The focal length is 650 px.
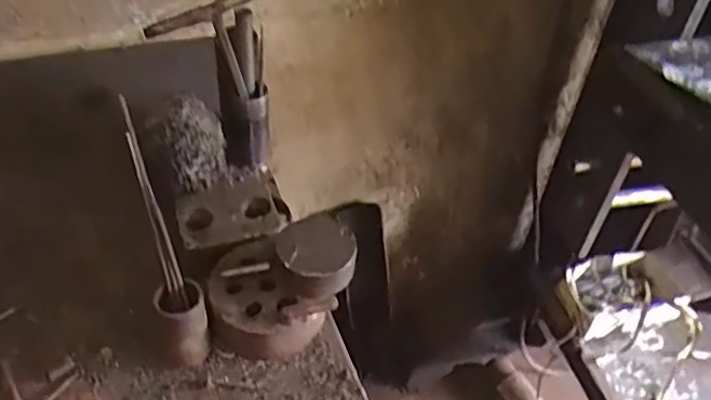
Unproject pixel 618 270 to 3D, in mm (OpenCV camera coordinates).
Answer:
(500, 135, 1240)

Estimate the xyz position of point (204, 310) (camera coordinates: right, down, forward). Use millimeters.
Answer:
(-125, 92, 539)

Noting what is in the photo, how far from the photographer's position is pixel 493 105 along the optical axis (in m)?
1.247

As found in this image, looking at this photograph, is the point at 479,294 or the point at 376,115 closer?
the point at 376,115

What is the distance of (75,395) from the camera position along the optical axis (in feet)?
1.815

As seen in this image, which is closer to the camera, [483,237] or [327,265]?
[327,265]

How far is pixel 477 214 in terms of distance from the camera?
1463 mm

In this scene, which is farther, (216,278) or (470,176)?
(470,176)

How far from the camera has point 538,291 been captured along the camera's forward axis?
4.425ft

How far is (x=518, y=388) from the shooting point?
4.603 ft

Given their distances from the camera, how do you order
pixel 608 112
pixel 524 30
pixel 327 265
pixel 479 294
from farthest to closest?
1. pixel 479 294
2. pixel 524 30
3. pixel 608 112
4. pixel 327 265

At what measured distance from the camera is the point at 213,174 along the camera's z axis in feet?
2.233

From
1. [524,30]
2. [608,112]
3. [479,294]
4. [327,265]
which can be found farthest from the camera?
[479,294]

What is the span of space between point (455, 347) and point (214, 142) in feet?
3.083

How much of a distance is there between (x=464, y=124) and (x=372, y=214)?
254 millimetres

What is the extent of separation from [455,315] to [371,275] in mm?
222

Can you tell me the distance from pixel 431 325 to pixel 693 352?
0.499 metres

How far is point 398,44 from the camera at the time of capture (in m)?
1.107

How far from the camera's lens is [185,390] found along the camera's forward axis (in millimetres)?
558

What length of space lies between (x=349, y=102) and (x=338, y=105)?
2.2cm

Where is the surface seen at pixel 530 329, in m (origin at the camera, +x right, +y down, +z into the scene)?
(0.376, 0.278, 1.407)

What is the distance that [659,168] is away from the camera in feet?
3.360

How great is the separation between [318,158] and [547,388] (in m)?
0.733
